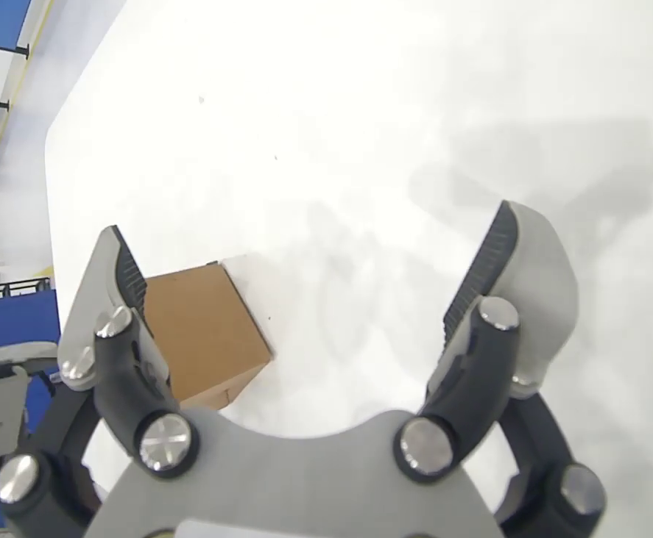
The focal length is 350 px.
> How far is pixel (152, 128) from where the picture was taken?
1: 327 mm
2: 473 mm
1
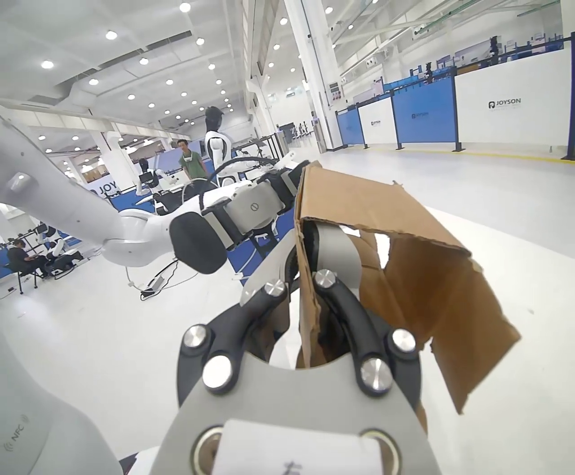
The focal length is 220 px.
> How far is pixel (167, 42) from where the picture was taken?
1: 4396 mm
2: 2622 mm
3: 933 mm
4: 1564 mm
1
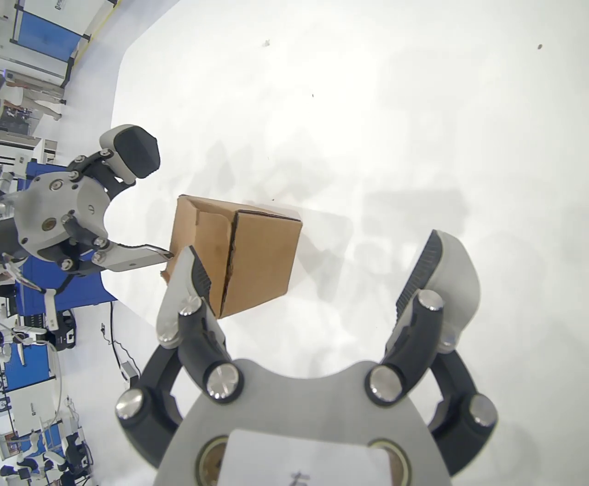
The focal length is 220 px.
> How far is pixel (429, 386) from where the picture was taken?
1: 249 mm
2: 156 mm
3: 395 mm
2
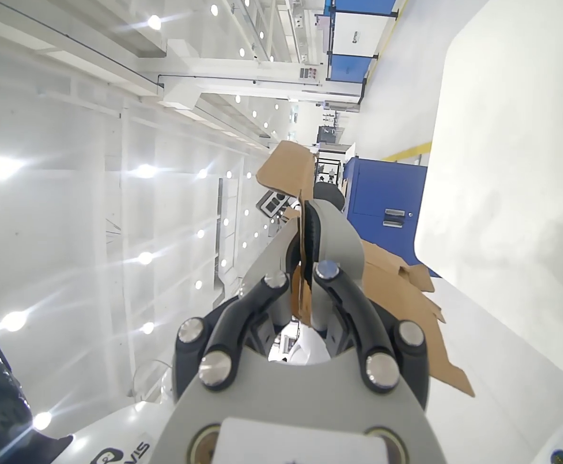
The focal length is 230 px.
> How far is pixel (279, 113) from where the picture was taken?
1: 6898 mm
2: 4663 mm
1
